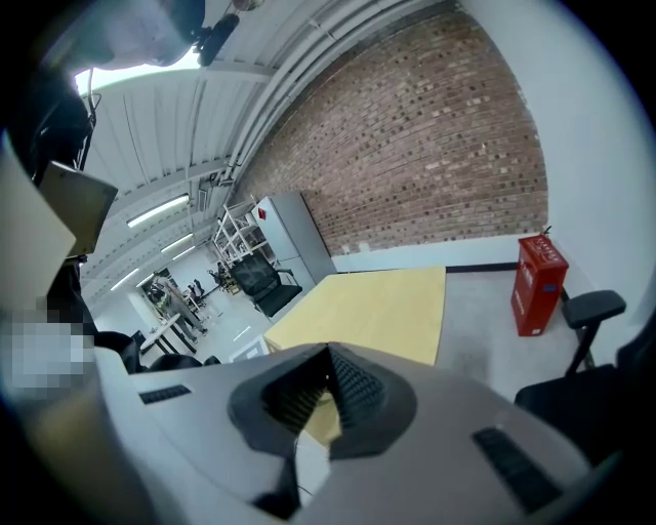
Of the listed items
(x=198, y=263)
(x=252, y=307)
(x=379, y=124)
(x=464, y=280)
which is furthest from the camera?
(x=198, y=263)

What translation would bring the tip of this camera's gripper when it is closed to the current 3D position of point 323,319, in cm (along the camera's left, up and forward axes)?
(1.5, -14.8, 43.6)

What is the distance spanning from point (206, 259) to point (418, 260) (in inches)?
238.89

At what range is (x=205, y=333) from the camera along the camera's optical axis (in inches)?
106.70

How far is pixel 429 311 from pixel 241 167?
3.126m

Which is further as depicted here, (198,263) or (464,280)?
(198,263)

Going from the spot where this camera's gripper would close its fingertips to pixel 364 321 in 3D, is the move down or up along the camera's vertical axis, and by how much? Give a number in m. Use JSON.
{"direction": "down", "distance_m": 0.121}

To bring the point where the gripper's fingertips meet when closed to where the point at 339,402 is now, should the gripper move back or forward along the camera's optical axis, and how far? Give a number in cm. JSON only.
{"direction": "back", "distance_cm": 3.7}

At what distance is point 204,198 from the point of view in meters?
2.651

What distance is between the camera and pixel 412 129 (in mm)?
963

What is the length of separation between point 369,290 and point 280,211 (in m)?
1.557

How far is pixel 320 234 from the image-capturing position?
88.84 inches

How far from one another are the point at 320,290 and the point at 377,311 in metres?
0.343

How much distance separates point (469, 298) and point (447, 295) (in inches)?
8.04

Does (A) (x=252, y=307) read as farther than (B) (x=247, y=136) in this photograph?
Yes

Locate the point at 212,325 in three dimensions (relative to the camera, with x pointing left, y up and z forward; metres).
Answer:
(2.679, -1.413, 2.928)

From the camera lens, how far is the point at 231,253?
4020mm

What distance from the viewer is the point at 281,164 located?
1.953 metres

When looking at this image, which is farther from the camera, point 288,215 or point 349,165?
point 288,215

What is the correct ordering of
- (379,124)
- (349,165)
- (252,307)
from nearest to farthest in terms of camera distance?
(379,124)
(349,165)
(252,307)

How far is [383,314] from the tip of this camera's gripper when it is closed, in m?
0.384

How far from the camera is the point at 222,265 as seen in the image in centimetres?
465.7

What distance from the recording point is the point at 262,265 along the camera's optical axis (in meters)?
1.805

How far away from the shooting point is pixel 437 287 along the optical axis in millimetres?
418

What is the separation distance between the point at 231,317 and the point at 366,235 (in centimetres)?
316.9

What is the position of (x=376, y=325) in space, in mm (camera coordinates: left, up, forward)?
(-133, -174, 411)

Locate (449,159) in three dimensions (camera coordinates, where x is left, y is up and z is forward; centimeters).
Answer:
(-98.1, 85.6, 93.3)
